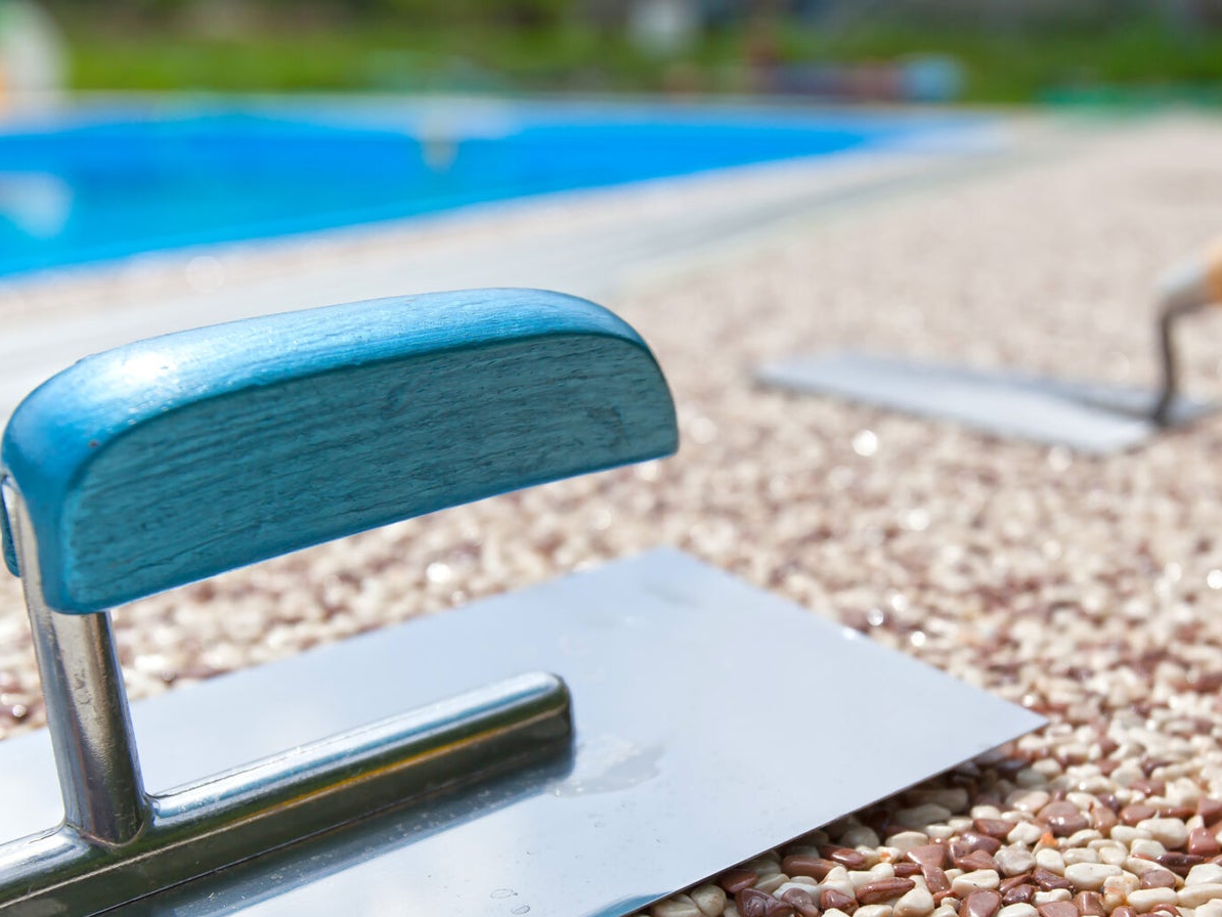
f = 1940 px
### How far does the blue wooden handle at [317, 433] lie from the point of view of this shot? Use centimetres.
36.5 cm from the camera.

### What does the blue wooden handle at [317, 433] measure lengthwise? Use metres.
Around 0.122 m long.

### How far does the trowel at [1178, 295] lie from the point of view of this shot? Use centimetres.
Roughly 65.4 cm from the viewpoint.

